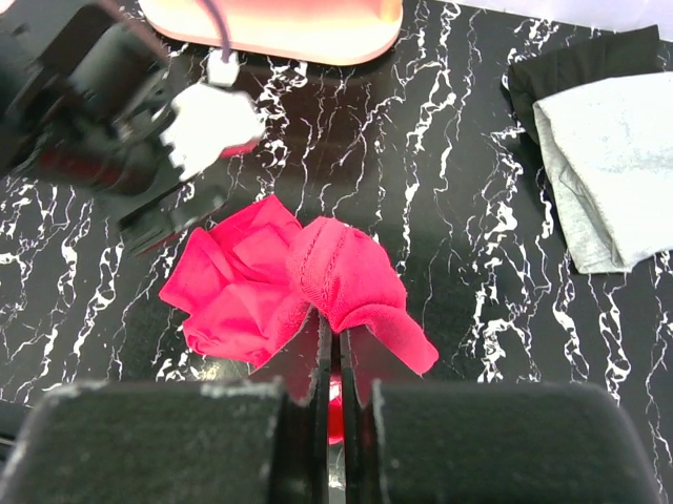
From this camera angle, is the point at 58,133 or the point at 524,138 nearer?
the point at 58,133

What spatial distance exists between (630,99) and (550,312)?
0.279 meters

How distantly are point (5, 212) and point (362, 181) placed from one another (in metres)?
0.461

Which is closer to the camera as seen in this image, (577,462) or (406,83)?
(577,462)

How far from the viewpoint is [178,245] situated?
0.510 m

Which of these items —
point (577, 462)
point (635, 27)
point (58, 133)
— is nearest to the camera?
point (577, 462)

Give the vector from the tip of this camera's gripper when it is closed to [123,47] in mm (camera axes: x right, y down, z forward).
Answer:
(-120, -136, 79)

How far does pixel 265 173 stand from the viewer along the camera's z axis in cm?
54.2

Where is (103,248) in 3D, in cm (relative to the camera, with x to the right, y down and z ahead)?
(-29.5, -1.0, 50.8)

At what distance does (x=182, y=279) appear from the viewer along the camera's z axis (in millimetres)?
486

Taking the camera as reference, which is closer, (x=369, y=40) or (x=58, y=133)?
(x=58, y=133)

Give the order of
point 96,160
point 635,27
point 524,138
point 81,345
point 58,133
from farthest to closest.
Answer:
point 635,27 → point 524,138 → point 81,345 → point 96,160 → point 58,133

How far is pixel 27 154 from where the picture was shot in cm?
22.8

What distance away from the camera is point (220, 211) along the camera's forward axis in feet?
1.722

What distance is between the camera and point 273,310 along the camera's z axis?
1.430ft

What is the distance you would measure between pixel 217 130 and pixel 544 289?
1.338 feet

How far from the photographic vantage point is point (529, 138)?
0.562 metres

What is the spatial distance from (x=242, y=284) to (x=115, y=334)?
165mm

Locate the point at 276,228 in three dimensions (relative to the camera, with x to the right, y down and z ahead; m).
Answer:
(-0.078, -0.034, 0.498)

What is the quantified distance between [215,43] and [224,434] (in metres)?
0.674

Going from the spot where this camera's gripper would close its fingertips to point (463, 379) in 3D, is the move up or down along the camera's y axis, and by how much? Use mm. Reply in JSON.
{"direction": "down", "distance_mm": 119}

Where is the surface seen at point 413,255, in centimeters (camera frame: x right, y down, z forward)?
(9.0, -0.1, 50.7)

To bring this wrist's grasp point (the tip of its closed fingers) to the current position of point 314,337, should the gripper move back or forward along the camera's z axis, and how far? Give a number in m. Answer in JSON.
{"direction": "back", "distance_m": 0.040}

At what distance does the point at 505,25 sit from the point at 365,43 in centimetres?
23.0

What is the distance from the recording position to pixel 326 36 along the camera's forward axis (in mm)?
587

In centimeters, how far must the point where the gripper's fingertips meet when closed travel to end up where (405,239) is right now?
37.6

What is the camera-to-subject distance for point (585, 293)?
492mm
